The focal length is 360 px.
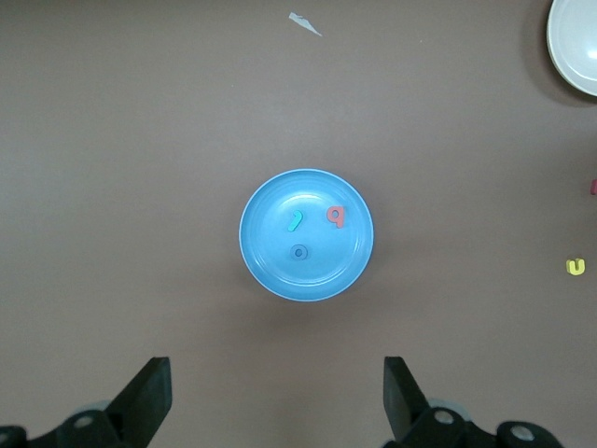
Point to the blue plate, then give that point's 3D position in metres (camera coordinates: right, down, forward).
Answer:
(266, 266), at (-0.053, 0.058, 0.549)

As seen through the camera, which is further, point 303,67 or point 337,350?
point 337,350

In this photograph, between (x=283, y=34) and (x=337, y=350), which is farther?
(x=337, y=350)

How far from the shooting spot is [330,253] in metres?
0.550

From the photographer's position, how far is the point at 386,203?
1.803 ft

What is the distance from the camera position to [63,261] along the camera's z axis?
0.560 metres

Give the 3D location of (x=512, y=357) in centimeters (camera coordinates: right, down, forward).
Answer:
(34.2, 20.9, 58.0)

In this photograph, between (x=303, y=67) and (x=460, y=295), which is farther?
(x=460, y=295)

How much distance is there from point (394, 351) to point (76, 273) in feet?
1.696

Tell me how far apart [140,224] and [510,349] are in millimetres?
620

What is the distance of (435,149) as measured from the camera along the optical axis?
1.772 feet

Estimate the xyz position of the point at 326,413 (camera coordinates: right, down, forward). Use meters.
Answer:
(0.040, 0.304, 0.591)

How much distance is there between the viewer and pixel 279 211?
1.781ft

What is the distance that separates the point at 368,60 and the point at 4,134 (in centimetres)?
55.3

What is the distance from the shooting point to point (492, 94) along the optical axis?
1.742 feet

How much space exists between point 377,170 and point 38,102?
51.3 cm

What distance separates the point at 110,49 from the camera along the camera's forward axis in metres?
0.521

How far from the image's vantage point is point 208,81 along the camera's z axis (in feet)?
1.730
